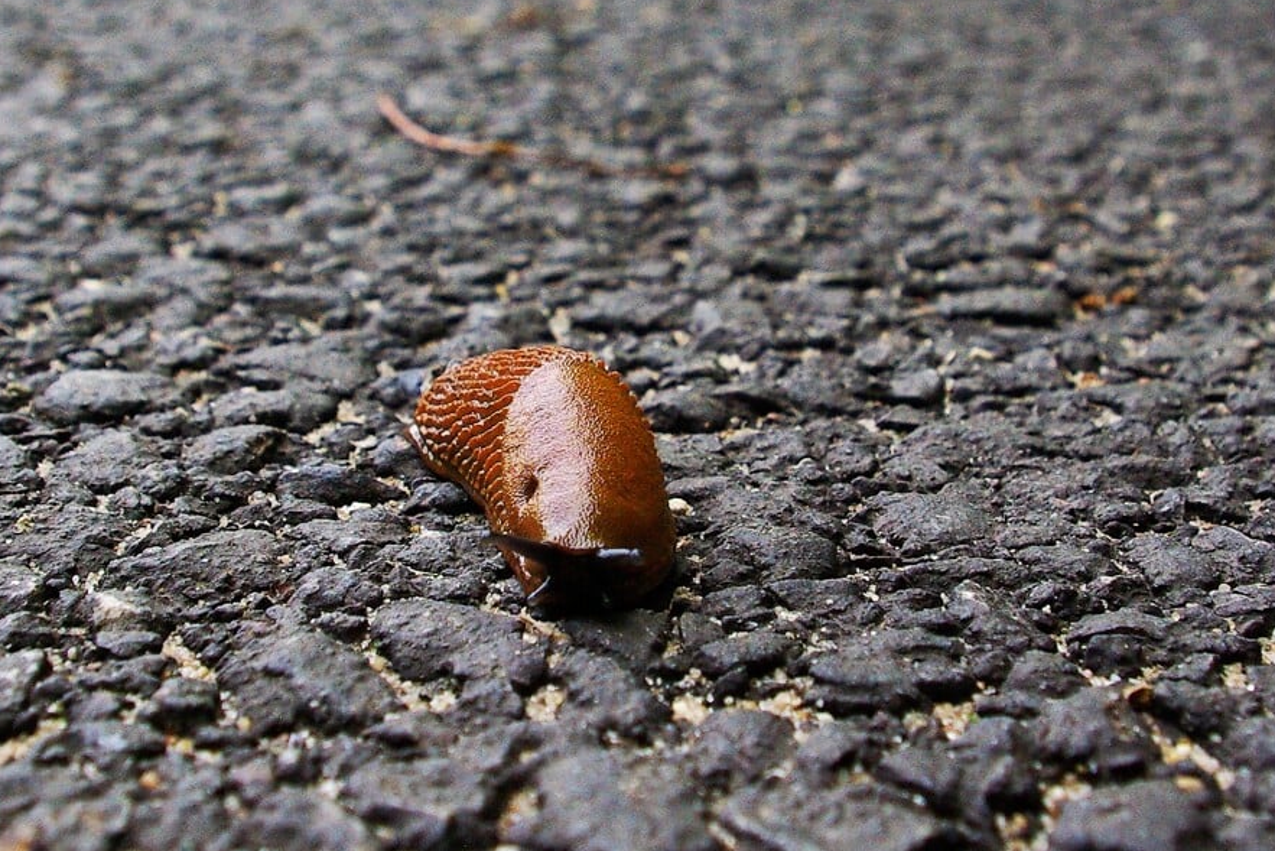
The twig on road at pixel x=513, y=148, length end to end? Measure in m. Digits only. 0.05
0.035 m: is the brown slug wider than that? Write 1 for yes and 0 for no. 0
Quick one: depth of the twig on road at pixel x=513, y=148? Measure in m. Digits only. 0.30
